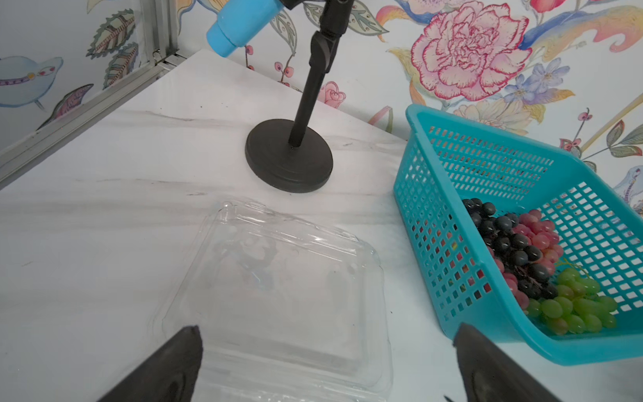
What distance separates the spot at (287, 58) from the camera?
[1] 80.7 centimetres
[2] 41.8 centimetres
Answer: 2
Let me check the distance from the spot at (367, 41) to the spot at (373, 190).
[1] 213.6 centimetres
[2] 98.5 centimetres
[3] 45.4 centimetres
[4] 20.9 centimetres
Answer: 4
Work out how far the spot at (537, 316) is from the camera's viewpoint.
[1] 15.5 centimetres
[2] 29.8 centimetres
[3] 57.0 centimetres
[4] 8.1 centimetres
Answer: 2
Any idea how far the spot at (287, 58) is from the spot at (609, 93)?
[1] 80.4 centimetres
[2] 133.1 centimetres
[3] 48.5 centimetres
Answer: 3
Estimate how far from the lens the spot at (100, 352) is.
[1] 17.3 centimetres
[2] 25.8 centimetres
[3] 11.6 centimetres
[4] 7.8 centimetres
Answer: 1
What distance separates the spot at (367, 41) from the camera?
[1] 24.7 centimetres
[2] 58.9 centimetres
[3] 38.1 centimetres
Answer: 3
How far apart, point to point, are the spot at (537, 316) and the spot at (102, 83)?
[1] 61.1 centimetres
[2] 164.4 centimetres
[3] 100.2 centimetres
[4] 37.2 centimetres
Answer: 1
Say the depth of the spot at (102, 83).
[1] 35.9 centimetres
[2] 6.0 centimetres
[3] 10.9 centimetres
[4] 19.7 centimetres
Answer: 1
